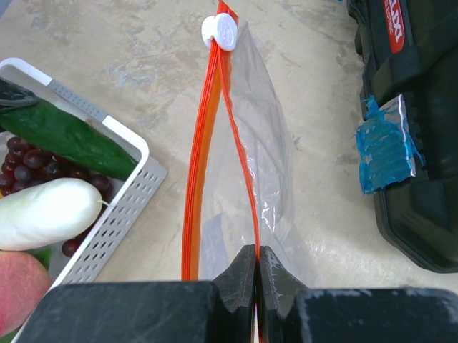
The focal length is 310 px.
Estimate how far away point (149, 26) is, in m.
0.435
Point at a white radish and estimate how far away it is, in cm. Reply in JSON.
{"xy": [41, 216], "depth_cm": 26.2}
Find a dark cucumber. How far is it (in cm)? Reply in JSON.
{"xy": [43, 124], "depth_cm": 28.2}
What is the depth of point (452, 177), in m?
0.194
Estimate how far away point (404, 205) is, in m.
0.226
